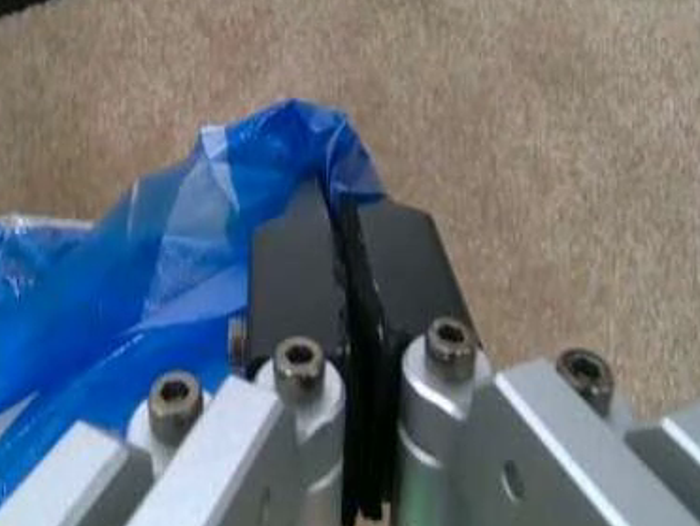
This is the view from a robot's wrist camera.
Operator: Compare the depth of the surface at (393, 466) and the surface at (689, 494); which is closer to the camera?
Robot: The surface at (689, 494)
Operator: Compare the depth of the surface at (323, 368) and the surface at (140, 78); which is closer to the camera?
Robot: The surface at (323, 368)
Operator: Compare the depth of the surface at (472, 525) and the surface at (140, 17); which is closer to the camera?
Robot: The surface at (472, 525)
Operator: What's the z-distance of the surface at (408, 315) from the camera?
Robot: 9.8 cm
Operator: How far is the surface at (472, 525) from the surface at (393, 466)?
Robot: 1.4 cm
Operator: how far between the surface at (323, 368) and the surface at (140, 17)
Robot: 45.9 cm
